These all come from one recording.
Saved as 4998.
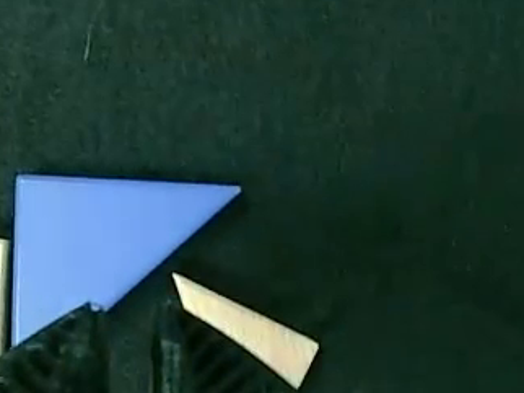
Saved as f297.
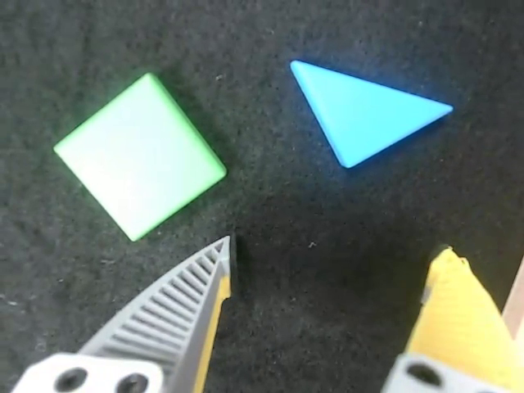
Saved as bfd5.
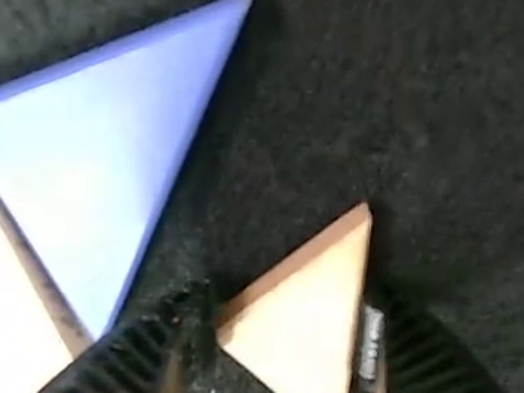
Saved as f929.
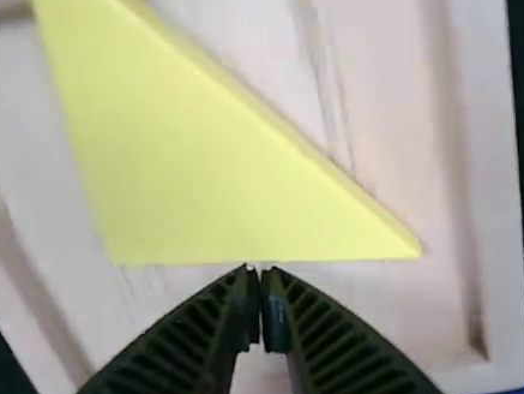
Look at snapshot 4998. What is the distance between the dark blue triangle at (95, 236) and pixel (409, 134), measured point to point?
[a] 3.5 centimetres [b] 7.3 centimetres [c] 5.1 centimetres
[b] 7.3 centimetres
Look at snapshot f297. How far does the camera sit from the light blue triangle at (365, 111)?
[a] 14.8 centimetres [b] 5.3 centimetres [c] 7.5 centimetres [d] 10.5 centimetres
[d] 10.5 centimetres
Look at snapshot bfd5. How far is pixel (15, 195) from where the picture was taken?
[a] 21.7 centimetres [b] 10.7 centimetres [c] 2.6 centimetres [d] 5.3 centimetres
[b] 10.7 centimetres
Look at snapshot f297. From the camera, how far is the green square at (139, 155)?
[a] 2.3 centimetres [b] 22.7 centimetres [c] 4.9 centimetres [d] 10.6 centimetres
[d] 10.6 centimetres
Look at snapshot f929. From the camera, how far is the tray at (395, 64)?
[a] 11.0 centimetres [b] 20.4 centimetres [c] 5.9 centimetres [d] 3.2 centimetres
[a] 11.0 centimetres
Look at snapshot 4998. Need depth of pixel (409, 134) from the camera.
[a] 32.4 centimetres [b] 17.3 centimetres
[b] 17.3 centimetres
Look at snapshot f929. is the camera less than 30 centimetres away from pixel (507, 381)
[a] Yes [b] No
[a] Yes
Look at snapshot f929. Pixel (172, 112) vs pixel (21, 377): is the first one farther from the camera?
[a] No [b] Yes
[a] No
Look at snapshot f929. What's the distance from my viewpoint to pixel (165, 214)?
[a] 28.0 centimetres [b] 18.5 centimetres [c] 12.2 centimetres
[c] 12.2 centimetres
